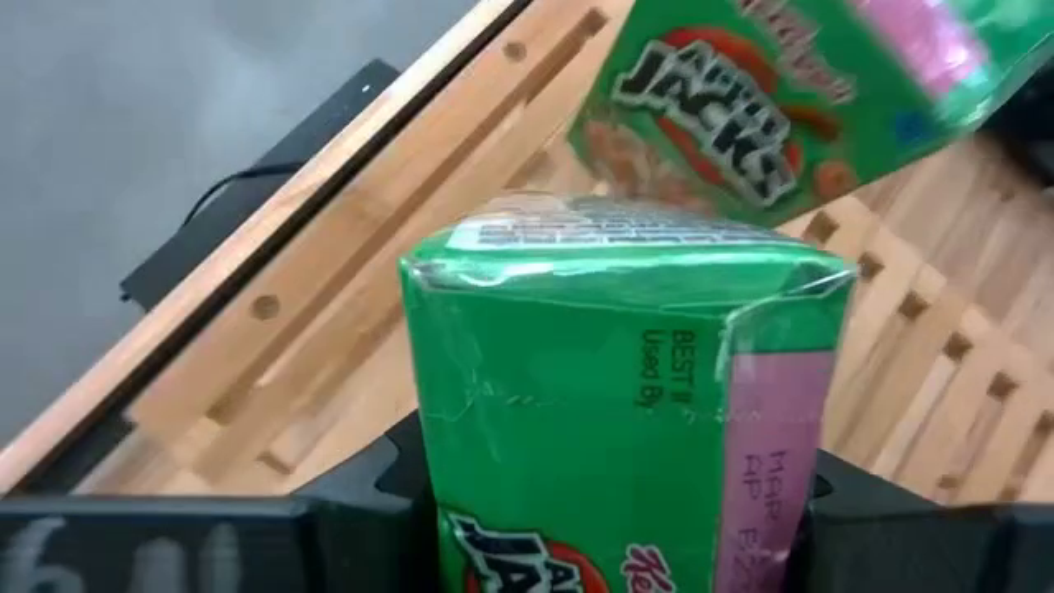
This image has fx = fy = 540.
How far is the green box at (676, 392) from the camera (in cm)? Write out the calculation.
Physical size ≈ 4.4 cm
Opposite edges: (419, 392), (827, 392)
Apparent size = 827 - 419 = 408 px
Depth = focal length × physical size / apparent size = 540 × 4.4 / 408 = 5.8 cm
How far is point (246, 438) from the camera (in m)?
0.182
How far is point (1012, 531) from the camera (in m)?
0.036
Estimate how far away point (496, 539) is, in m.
0.060
